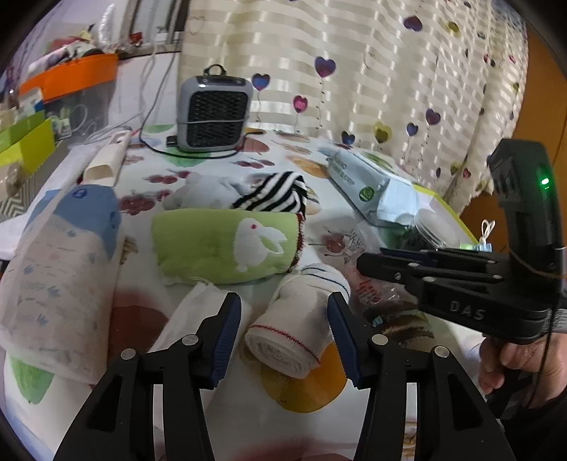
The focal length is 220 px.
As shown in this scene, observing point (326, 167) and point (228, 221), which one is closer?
point (228, 221)

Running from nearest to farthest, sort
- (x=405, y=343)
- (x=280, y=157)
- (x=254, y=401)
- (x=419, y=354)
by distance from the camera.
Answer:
1. (x=419, y=354)
2. (x=254, y=401)
3. (x=405, y=343)
4. (x=280, y=157)

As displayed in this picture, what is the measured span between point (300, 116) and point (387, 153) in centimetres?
34.1

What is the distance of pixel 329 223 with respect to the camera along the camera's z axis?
261 mm

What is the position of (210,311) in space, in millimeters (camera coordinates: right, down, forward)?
(-45, 44, 126)

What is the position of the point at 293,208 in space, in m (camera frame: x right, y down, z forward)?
(0.008, -0.026, 0.176)

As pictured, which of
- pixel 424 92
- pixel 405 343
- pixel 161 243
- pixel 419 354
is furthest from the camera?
pixel 424 92

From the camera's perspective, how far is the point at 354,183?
0.30m

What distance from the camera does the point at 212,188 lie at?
0.590 ft

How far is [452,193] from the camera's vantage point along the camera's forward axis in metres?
0.81

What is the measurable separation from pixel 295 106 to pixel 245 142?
206 mm

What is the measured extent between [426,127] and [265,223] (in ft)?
2.71

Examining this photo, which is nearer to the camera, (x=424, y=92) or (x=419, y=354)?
(x=419, y=354)

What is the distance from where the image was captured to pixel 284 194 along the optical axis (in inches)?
6.65

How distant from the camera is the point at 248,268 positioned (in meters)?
0.16

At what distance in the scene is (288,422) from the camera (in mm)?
103

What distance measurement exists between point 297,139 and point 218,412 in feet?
1.75

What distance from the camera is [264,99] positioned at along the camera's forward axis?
0.46m

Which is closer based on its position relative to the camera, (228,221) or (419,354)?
(419,354)

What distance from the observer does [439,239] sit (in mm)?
194

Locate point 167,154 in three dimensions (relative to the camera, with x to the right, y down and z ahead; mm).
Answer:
(-192, -143, 306)

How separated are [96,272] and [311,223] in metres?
0.22

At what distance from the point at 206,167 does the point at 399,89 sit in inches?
24.69
